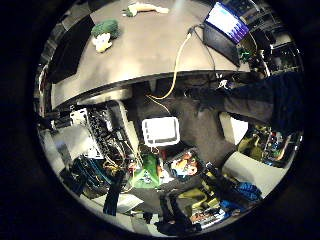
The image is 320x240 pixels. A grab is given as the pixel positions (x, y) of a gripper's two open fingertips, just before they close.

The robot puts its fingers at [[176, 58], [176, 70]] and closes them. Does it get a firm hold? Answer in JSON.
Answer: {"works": false, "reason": "too_narrow"}

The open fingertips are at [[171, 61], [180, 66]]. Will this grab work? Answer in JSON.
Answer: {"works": true}

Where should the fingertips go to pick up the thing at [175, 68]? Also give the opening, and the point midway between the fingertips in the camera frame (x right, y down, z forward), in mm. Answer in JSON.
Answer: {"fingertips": [[171, 61], [181, 64]], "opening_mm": 43, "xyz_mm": [27, -157, 296]}

